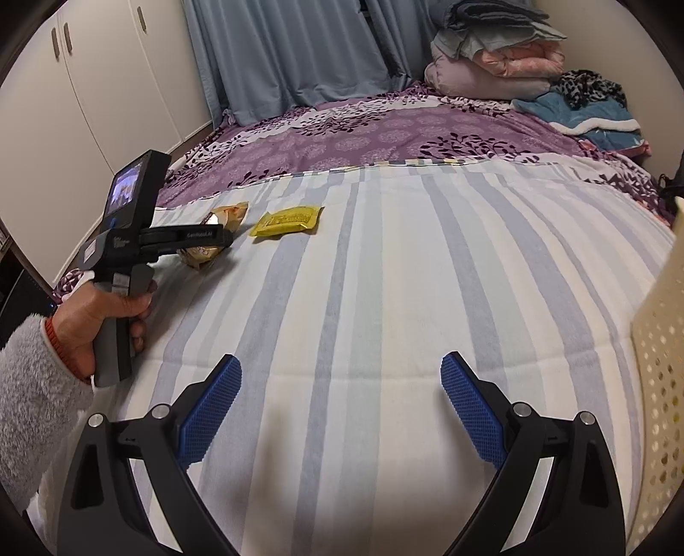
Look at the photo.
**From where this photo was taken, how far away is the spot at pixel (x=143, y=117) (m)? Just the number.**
0.69

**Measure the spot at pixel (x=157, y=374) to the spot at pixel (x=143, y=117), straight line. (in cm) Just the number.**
113

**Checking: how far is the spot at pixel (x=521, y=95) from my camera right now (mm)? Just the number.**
711

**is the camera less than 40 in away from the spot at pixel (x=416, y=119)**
yes

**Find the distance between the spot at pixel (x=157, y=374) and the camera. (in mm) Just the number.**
181

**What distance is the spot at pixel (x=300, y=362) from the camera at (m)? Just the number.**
0.17

